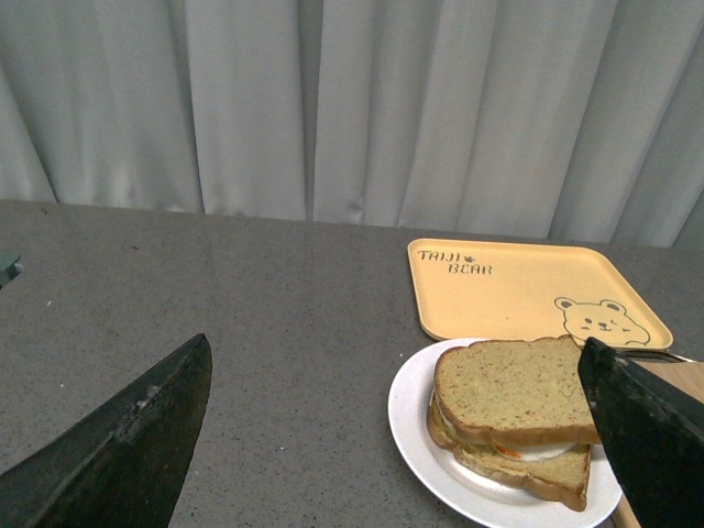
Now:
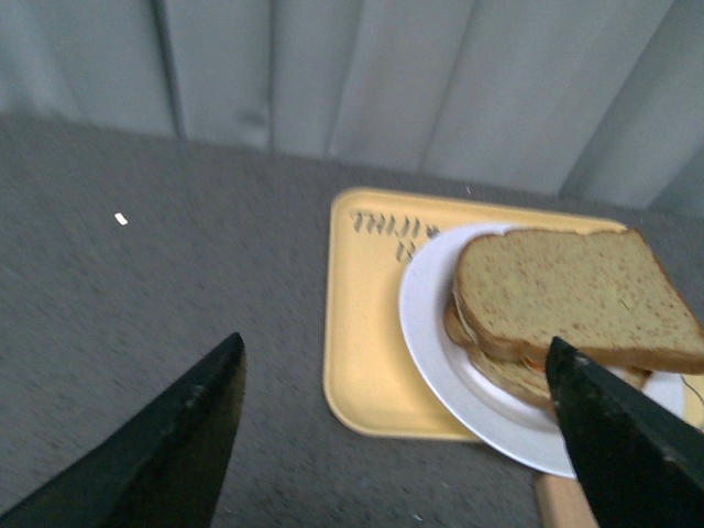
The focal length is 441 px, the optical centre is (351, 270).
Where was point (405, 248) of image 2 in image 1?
[453, 266]
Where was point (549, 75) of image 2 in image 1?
[522, 164]
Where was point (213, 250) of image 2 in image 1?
[345, 271]
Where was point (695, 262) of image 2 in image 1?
[645, 267]
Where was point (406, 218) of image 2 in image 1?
[451, 253]
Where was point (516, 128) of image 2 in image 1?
[510, 196]
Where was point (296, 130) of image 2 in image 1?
[379, 210]
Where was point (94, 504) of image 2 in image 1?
on the gripper
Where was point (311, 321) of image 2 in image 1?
[407, 300]
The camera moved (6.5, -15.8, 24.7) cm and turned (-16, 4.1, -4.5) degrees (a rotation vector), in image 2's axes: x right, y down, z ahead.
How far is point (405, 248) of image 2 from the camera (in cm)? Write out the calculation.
In image 1: (453, 266)
Lens distortion: small
With the camera's turn undone = (453, 266) rotated by (16, -4.1, 4.5) degrees = (428, 147)
Disparity in y = 147 - 248 = -101 px
Pixels from centre = 147 - 270 = -123 px
Depth = (focal length * move down - pixels from centre * move ahead) / disparity = (441 * (-15.8) - (-123) * 24.7) / (-101) = (-6967.8 - (-3038.1)) / (-101) = -3929.7 / (-101) = 38.9 cm
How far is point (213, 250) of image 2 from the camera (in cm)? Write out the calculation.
In image 1: (345, 271)
Lens distortion: small
With the camera's turn undone = (345, 271) rotated by (16, -4.1, 4.5) degrees = (317, 143)
Disparity in y = 143 - 250 = -107 px
Pixels from centre = 143 - 270 = -127 px
Depth = (focal length * move down - pixels from centre * move ahead) / disparity = (441 * (-15.8) - (-127) * 24.7) / (-107) = (-6967.8 - (-3136.9)) / (-107) = -3830.9 / (-107) = 35.8 cm
